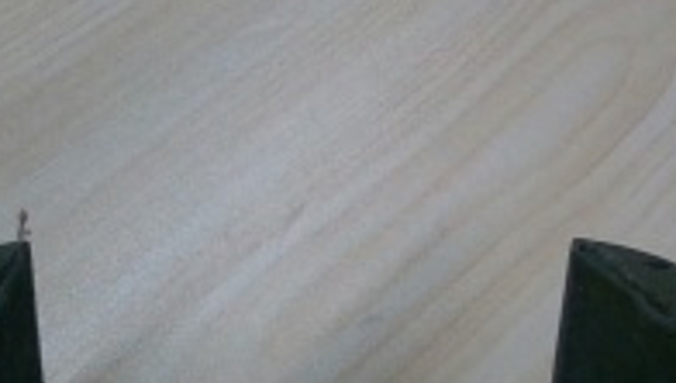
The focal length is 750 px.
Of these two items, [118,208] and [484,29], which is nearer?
[118,208]

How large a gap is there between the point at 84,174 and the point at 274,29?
0.050 meters

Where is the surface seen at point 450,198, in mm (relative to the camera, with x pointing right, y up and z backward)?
(20, -1, -143)

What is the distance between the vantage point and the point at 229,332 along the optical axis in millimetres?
122

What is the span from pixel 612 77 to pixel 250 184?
3.19 inches

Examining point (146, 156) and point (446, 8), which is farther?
point (446, 8)

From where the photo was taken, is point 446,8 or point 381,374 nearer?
point 381,374

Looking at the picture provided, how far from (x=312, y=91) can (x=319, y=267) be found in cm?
3.8

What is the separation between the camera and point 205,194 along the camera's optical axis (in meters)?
0.134

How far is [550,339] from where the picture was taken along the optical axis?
0.436 feet

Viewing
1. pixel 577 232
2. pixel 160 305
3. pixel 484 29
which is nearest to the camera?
pixel 160 305

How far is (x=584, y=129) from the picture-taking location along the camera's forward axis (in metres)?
0.157

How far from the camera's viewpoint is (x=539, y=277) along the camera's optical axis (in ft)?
0.454

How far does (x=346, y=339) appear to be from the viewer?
125mm

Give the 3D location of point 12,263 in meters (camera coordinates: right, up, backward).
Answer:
(-0.039, -0.009, -0.084)

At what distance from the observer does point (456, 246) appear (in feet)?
0.454

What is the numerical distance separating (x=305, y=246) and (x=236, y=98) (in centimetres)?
3.4

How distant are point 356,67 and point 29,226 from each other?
0.234 feet

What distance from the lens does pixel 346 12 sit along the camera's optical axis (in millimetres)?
161

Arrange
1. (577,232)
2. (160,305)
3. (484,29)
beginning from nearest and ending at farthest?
(160,305), (577,232), (484,29)

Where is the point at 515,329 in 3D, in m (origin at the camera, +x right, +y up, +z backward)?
(0.030, -0.024, -0.132)

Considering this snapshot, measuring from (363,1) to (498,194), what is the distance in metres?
0.051

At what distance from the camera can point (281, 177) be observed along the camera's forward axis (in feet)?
0.454
